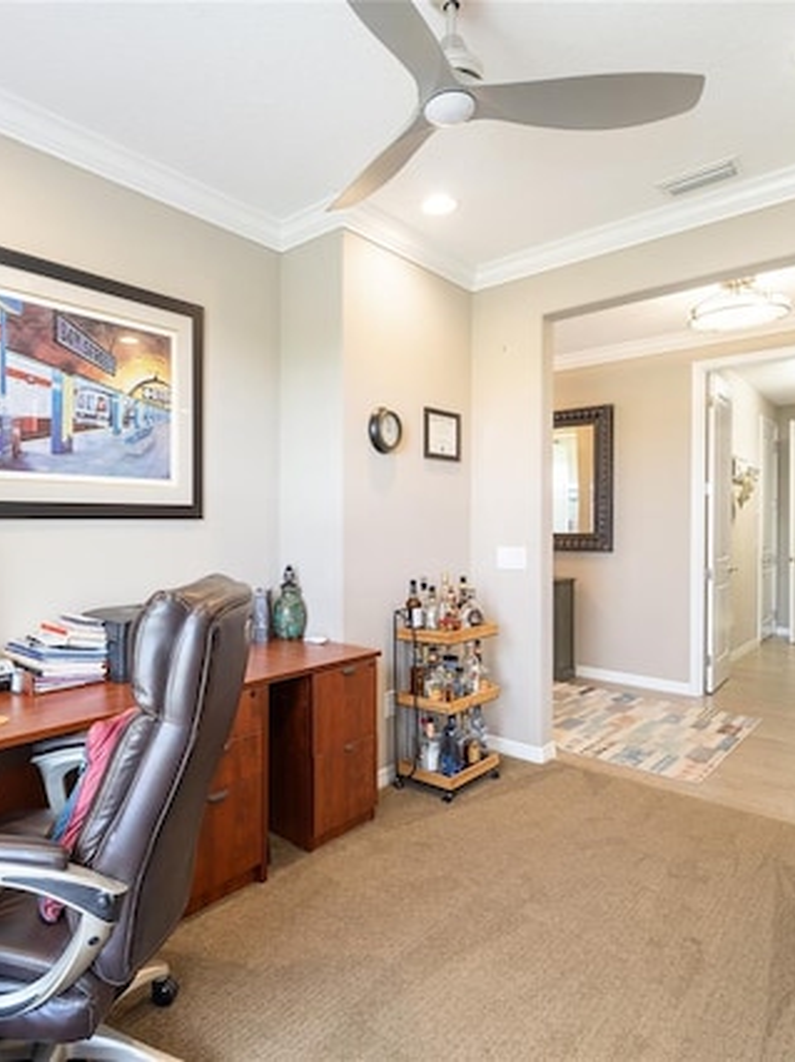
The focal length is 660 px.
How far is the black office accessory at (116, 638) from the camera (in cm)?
224.8
